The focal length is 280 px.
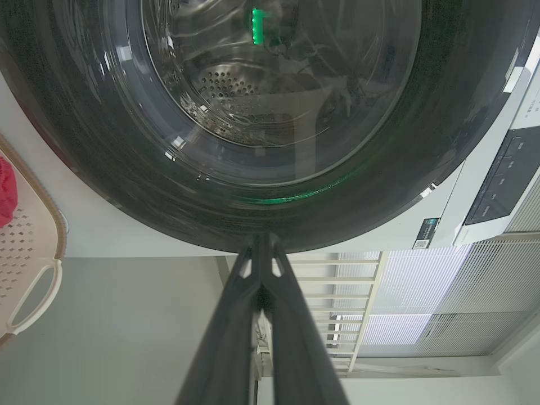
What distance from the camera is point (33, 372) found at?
478 mm

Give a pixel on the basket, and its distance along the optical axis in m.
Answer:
[51,225], 0.392 m

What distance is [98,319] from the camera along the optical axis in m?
0.664

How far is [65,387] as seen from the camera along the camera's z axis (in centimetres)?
54.7

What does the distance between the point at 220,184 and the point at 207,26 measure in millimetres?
182

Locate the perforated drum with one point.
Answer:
(232,89)

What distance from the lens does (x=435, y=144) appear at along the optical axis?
284mm

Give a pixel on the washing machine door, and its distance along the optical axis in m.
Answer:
(70, 141), 0.289 m

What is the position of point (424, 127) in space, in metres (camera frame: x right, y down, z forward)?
(0.158, -0.076, 0.280)

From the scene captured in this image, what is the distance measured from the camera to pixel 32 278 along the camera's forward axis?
1.173 ft

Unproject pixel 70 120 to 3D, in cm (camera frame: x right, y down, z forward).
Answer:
(-21.3, -8.7, 27.8)

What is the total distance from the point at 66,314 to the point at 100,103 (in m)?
0.516

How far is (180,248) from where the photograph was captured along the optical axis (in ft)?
1.506

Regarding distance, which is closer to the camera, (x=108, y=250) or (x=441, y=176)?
(x=441, y=176)

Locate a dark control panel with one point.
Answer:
[513, 169]

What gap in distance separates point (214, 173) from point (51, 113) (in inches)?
7.33

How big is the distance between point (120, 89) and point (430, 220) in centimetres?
44.3

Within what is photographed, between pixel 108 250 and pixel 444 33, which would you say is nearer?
pixel 444 33

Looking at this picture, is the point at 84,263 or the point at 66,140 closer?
the point at 66,140

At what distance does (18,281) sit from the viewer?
35.2cm

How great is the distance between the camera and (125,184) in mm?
326
